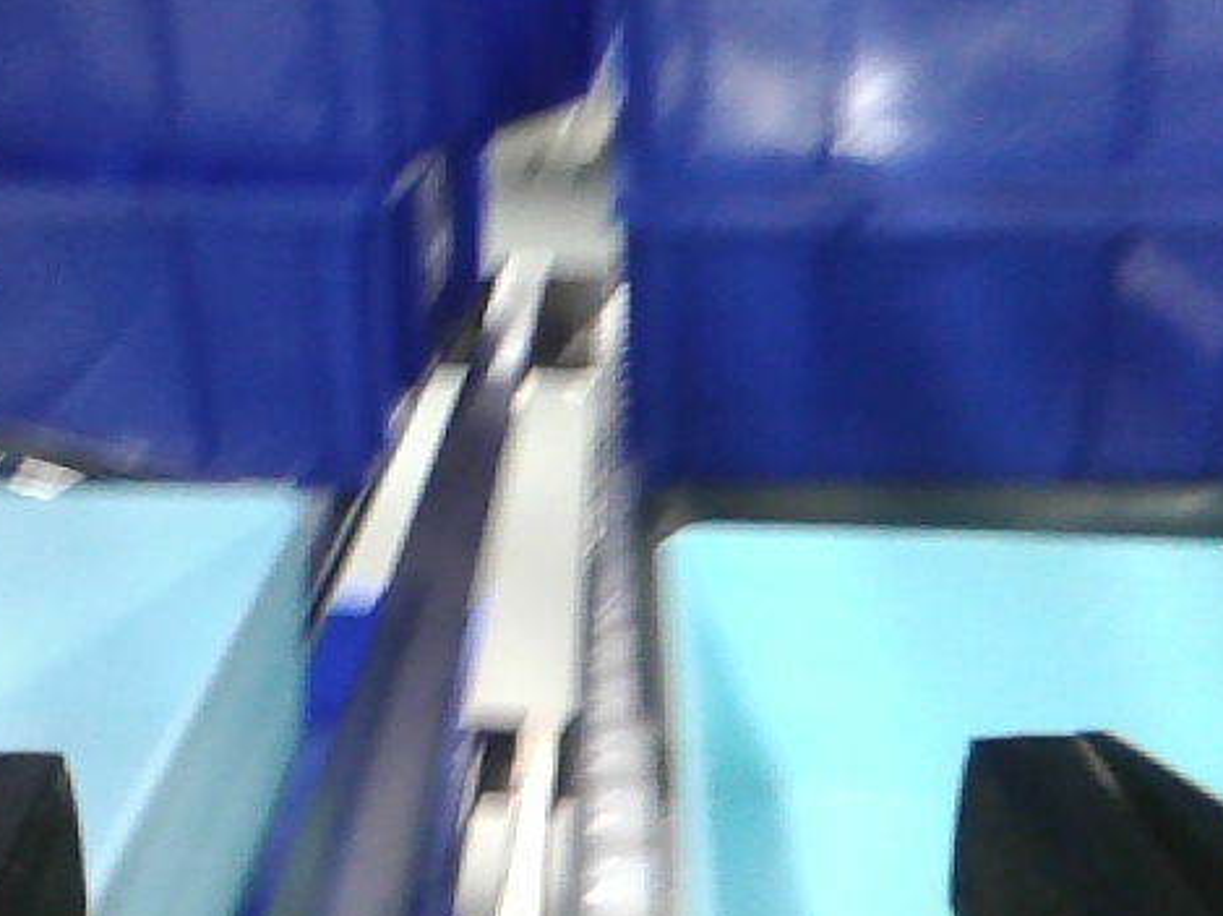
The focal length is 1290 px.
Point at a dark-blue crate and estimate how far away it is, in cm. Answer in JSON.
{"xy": [825, 332], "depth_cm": 64.0}
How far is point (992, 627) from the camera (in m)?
0.408
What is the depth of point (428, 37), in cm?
71.3
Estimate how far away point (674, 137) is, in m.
0.638
